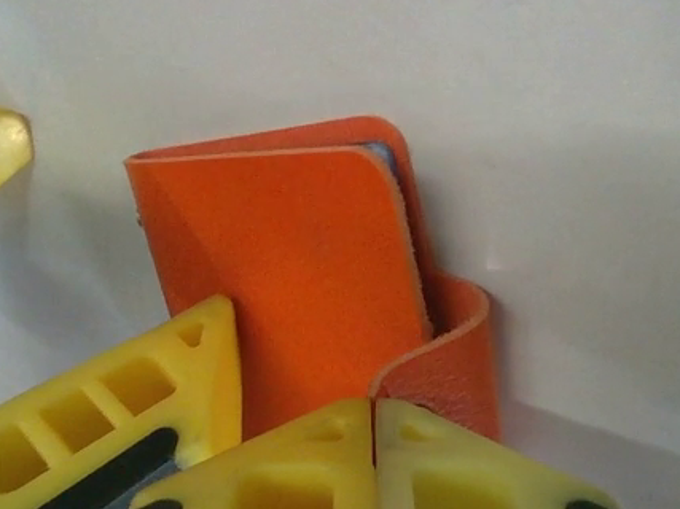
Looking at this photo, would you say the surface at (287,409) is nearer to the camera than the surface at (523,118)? No
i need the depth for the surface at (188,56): From the look of it, the surface at (188,56) is 13.2 cm from the camera.
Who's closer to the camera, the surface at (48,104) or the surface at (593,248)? From the camera's viewpoint, the closer of the surface at (48,104) and the surface at (593,248) is the surface at (593,248).
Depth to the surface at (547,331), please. Looking through the camera, the surface at (547,331) is about 10.7 cm away.
